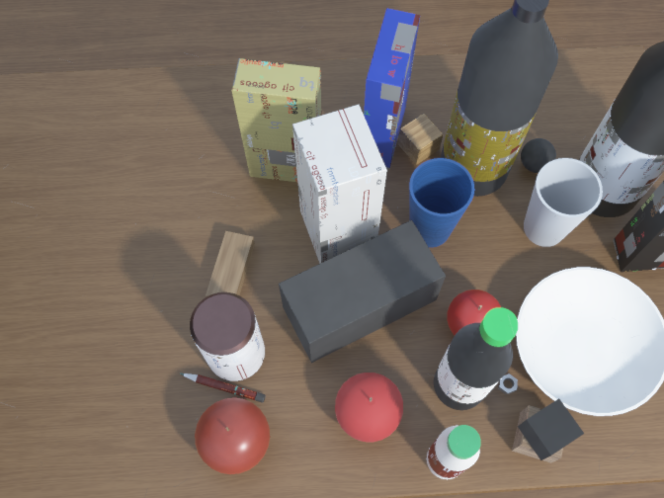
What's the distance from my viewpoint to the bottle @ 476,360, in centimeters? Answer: 71.2 cm
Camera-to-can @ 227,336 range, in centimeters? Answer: 77.0 cm
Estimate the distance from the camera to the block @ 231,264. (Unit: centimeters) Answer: 90.8 cm
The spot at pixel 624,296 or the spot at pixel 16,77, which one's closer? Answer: The spot at pixel 624,296
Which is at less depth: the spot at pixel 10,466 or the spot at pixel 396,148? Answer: The spot at pixel 10,466
